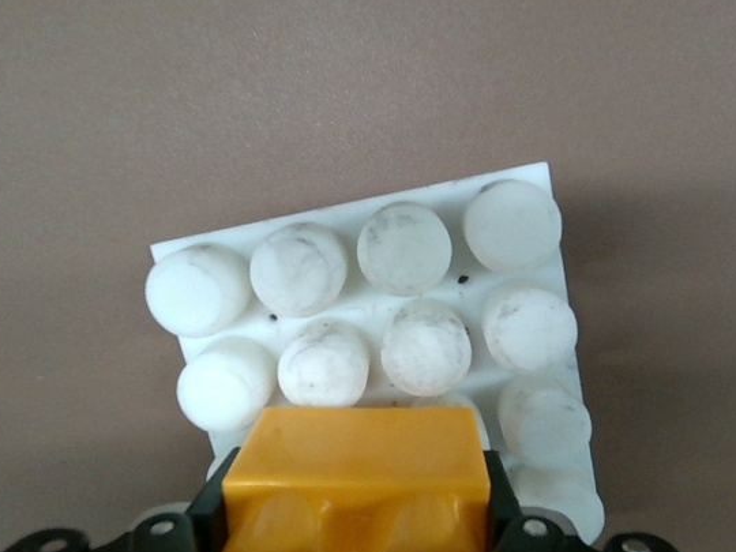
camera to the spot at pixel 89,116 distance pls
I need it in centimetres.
17.2
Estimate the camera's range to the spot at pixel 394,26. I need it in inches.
6.2
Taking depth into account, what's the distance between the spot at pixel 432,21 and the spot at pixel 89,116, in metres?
0.112
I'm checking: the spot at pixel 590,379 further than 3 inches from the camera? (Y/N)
Y
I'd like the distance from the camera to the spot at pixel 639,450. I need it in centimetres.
18.4
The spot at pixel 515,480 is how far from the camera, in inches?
6.8
